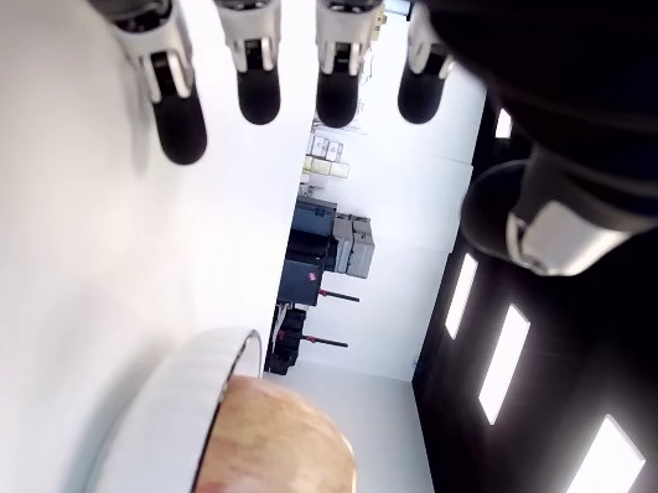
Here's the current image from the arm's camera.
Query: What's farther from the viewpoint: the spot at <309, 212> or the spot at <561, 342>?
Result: The spot at <309, 212>
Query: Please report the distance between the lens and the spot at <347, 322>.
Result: 383 centimetres
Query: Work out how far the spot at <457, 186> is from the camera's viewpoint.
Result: 350 centimetres
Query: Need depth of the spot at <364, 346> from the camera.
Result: 391 centimetres
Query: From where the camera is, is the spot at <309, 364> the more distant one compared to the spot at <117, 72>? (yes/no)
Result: Yes
